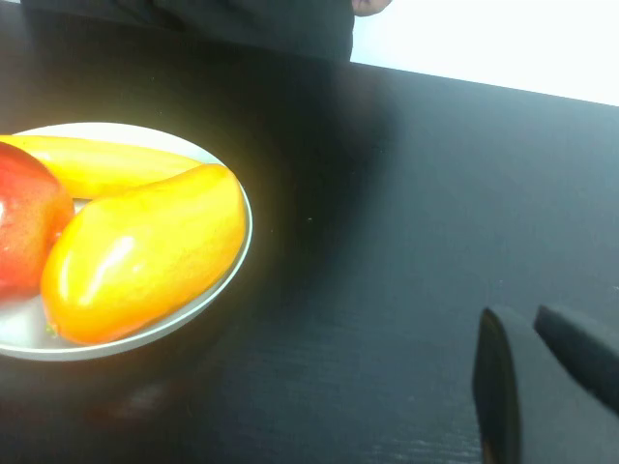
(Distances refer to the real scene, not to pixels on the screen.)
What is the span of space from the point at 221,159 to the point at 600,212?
0.974 ft

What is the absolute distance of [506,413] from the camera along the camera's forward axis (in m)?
0.082

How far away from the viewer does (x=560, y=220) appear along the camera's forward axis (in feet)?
1.453

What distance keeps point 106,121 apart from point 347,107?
0.206m

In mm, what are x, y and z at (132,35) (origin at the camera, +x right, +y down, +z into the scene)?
(-162, -196, 564)

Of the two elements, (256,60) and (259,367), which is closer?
(259,367)

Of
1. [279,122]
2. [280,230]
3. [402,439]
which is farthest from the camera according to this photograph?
[279,122]

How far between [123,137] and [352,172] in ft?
0.559

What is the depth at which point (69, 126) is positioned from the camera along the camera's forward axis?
1.260ft

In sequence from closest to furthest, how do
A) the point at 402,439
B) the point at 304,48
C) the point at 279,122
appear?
the point at 402,439 < the point at 279,122 < the point at 304,48

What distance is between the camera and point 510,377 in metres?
0.088

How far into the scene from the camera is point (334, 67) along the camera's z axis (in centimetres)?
57.8

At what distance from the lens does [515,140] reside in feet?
1.713

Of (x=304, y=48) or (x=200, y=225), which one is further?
(x=304, y=48)

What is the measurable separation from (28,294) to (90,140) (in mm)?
123

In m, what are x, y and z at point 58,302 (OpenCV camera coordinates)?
(-0.108, 0.028, 0.261)

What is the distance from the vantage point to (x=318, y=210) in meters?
0.410

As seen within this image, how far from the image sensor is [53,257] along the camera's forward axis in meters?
0.267

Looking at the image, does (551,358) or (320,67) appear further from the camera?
(320,67)

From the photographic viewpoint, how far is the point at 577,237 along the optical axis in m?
0.432

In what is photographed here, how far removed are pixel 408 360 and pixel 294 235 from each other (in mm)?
113

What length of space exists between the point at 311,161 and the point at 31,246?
235mm

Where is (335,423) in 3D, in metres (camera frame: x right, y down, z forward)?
(0.017, 0.092, 0.290)
